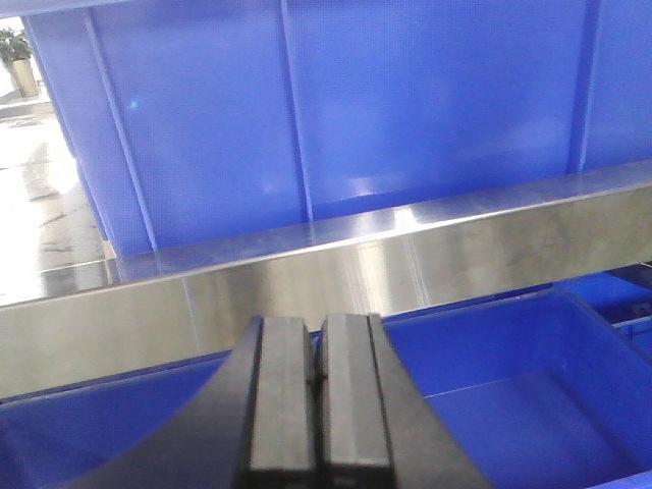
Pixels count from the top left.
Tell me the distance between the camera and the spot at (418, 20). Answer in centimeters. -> 29.2 centimeters.
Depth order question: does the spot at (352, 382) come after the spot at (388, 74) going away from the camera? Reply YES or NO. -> NO.
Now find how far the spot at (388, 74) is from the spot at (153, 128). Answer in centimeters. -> 14.2 centimeters.
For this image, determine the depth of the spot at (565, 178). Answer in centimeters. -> 33.9 centimeters.
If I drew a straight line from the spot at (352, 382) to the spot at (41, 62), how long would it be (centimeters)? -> 25.9 centimeters.
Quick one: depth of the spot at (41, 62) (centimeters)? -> 26.7 centimeters.
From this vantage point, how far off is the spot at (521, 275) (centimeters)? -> 32.1 centimeters.
